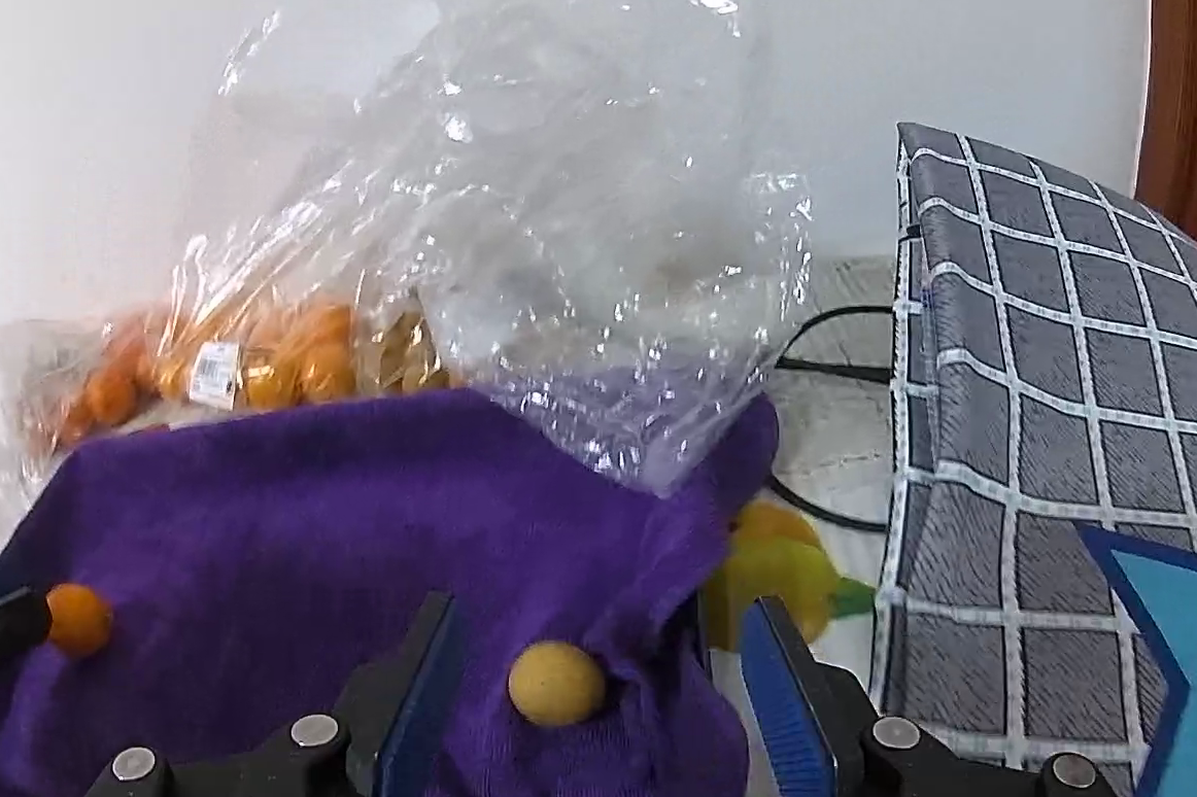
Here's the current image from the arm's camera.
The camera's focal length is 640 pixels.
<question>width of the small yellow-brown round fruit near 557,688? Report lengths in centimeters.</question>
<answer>2.6 centimeters</answer>
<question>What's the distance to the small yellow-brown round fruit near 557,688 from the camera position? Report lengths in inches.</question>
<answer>6.2 inches</answer>
